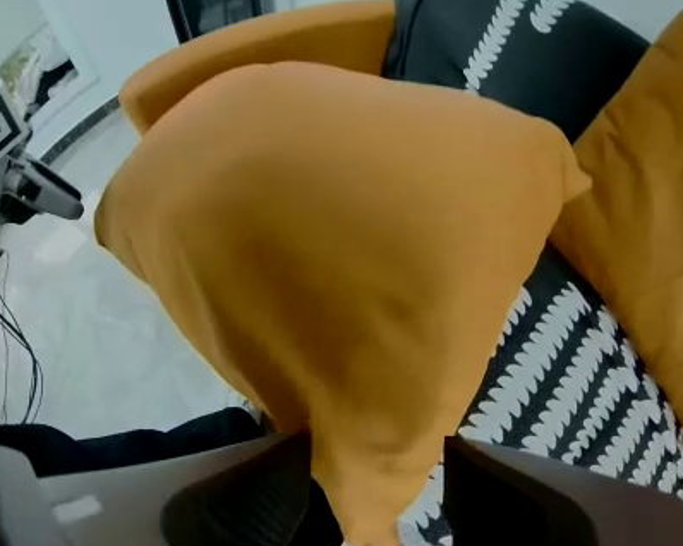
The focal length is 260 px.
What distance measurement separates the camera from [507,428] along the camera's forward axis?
201mm

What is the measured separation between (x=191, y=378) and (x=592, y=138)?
0.998 metres

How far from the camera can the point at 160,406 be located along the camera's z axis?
26.36 inches

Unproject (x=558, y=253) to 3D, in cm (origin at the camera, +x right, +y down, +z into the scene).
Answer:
(28.8, -3.7, 28.1)

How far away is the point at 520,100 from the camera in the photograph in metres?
0.349

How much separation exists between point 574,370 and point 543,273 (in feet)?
0.412

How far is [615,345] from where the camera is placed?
21.6 cm

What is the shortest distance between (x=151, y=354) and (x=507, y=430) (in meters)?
0.960

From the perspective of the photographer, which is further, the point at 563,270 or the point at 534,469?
the point at 563,270

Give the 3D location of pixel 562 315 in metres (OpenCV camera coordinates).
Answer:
(0.266, 0.042, 0.245)

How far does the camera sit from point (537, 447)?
0.188 meters

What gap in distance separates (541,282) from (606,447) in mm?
227

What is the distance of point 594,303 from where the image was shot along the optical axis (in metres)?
0.244

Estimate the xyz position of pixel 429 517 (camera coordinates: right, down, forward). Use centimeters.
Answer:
(8.6, 25.5, 18.8)

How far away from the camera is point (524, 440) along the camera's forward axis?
19.3 centimetres

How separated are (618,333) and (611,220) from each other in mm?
155

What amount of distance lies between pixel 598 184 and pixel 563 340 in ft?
0.615

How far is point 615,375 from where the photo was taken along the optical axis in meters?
0.201

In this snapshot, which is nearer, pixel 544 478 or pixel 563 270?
pixel 544 478

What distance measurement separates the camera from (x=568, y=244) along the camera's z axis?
263mm
